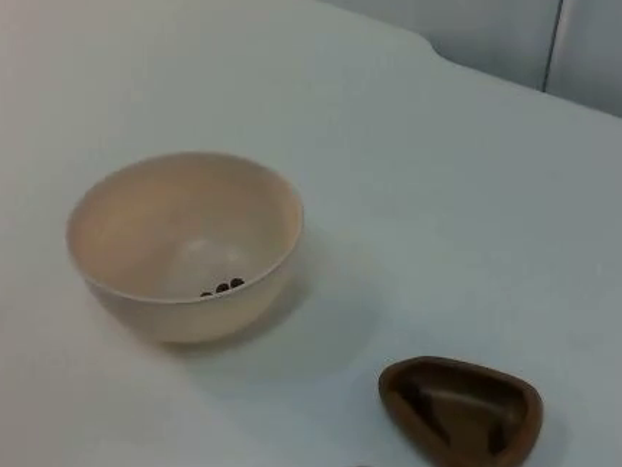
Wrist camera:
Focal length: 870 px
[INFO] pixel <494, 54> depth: 83.7 cm
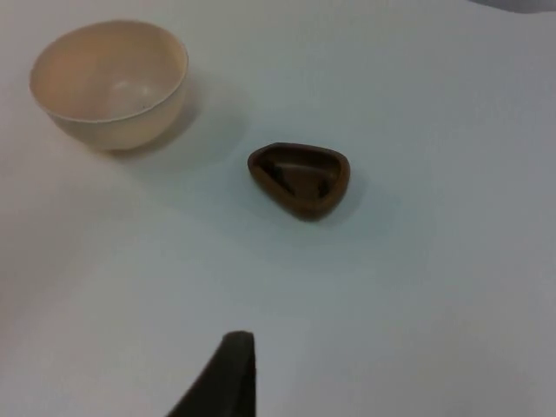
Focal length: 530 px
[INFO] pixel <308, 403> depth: 37.3 cm
